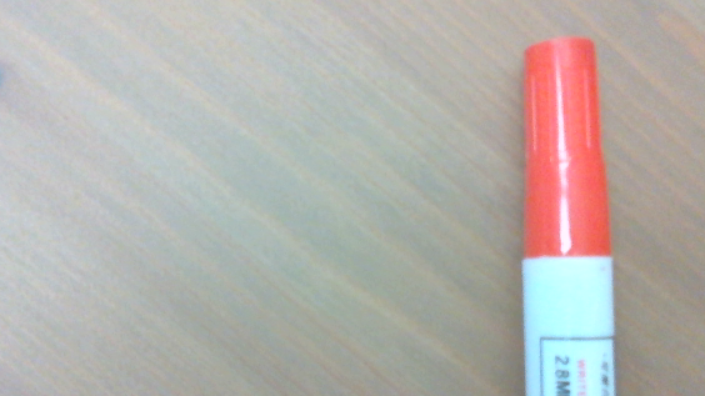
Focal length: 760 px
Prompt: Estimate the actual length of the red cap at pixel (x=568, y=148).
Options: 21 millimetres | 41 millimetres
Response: 41 millimetres

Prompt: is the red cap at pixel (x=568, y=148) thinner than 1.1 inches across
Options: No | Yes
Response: Yes

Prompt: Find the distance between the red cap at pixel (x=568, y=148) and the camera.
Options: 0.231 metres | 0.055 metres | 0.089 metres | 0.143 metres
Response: 0.143 metres

